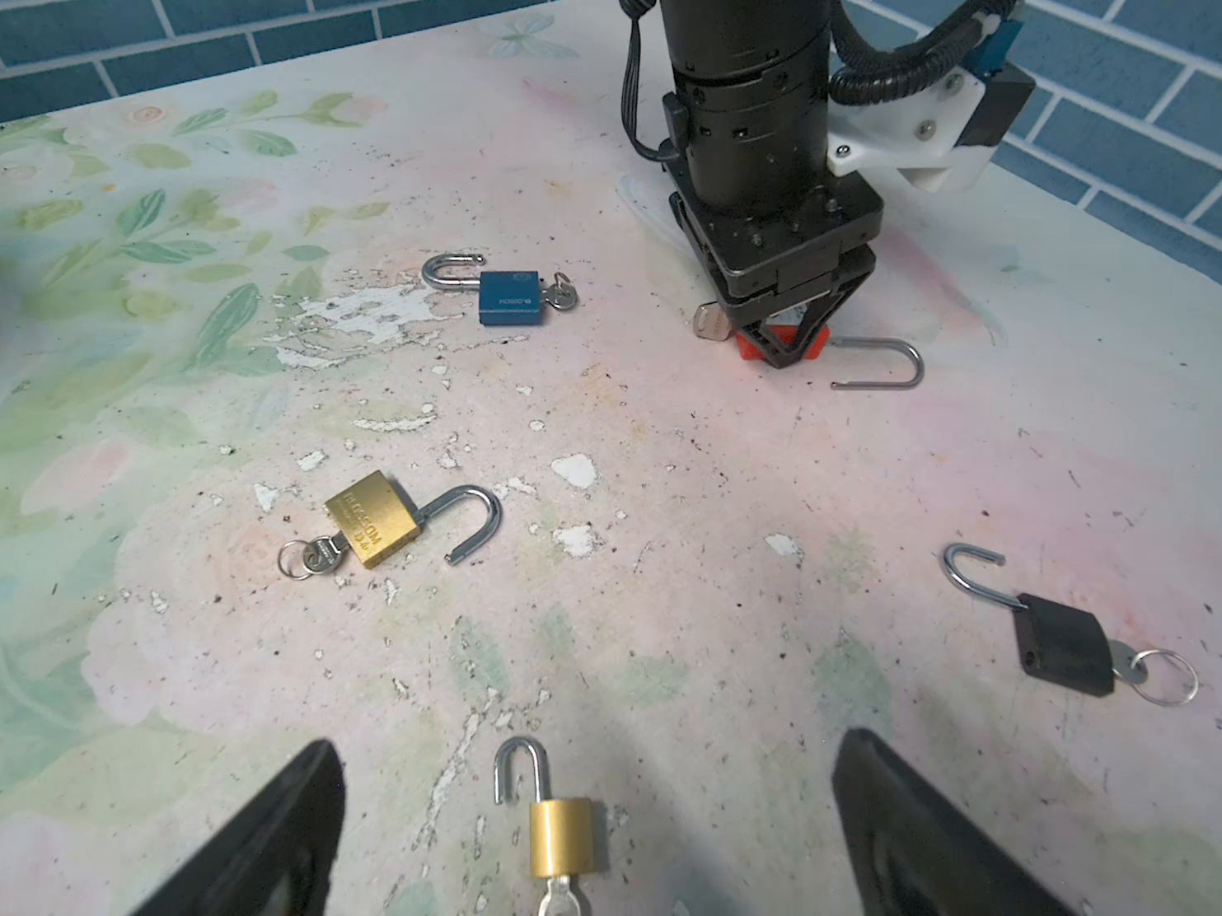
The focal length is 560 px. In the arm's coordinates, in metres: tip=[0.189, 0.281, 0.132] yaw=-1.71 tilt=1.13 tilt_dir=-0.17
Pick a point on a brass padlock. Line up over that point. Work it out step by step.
Brass padlock: pixel (372, 516)
Spot straight below the gripper: (560, 833)
Gap right in the picture ~ -0.082 m
Gap up in the picture ~ 0.108 m
Picture right, in the arm's axes = (cos(yaw), sin(yaw)) = (cos(-1.71), sin(-1.71)) = (-0.139, -0.990)
Picture up, in the arm's axes = (-sin(yaw), cos(yaw)) = (0.990, -0.139)
Move = gap right * picture right + gap up * picture up = -0.082 * (-0.139, -0.990) + 0.108 * (0.990, -0.139) = (0.118, 0.066) m
New position = tip + move = (0.189, 0.281) + (0.118, 0.066) = (0.307, 0.347) m
Length of the move = sqrt(0.118**2 + 0.066**2) = 0.135 m
Lined up already (within 0.02 m)? 0.135 >= 0.02, so no
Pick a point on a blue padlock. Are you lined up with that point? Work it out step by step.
Blue padlock: pixel (515, 300)
Spot straight below the gripper: (560, 833)
Gap right in the picture ~ -0.028 m
Gap up in the picture ~ 0.237 m
Picture right, in the arm's axes = (cos(yaw), sin(yaw)) = (cos(-1.71), sin(-1.71)) = (-0.139, -0.990)
Picture up, in the arm's axes = (-sin(yaw), cos(yaw)) = (0.990, -0.139)
Move = gap right * picture right + gap up * picture up = -0.028 * (-0.139, -0.990) + 0.237 * (0.990, -0.139) = (0.239, -0.005) m
New position = tip + move = (0.189, 0.281) + (0.239, -0.005) = (0.428, 0.276) m
Length of the move = sqrt(0.239**2 + (-0.005)**2) = 0.239 m
Lined up (within 0.02 m)? 0.239 >= 0.02, so no
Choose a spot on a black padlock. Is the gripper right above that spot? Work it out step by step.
Black padlock: pixel (1065, 650)
Spot straight below the gripper: (560, 833)
Gap right in the picture ~ 0.200 m
Gap up in the picture ~ 0.055 m
Picture right, in the arm's axes = (cos(yaw), sin(yaw)) = (cos(-1.71), sin(-1.71)) = (-0.139, -0.990)
Picture up, in the arm's axes = (-sin(yaw), cos(yaw)) = (0.990, -0.139)
Move = gap right * picture right + gap up * picture up = 0.200 * (-0.139, -0.990) + 0.055 * (0.990, -0.139) = (0.027, -0.206) m
New position = tip + move = (0.189, 0.281) + (0.027, -0.206) = (0.216, 0.075) m
Length of the move = sqrt(0.027**2 + (-0.206)**2) = 0.208 m
Lined up (within 0.02 m)? 0.208 >= 0.02, so no
